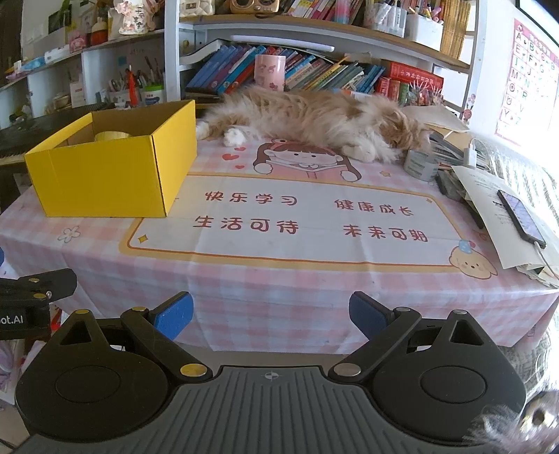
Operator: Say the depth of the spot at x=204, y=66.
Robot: 70.2 cm
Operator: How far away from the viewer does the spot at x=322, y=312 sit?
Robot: 28.5 cm
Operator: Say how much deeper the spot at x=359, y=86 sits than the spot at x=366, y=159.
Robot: 17.0 cm
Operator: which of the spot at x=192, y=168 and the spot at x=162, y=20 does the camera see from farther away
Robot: the spot at x=162, y=20
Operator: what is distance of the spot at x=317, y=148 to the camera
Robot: 56.7 cm
